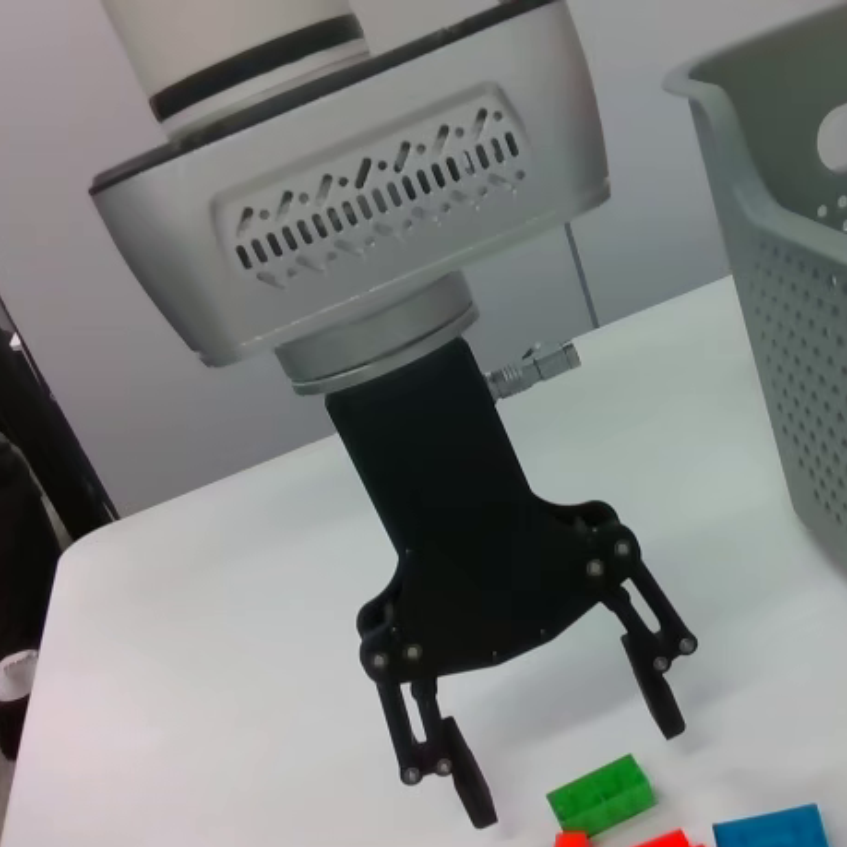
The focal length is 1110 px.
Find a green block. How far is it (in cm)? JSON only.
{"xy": [600, 796], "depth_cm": 35.8}
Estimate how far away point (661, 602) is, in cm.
36.5
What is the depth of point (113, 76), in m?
0.717
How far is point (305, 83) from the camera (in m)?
0.255
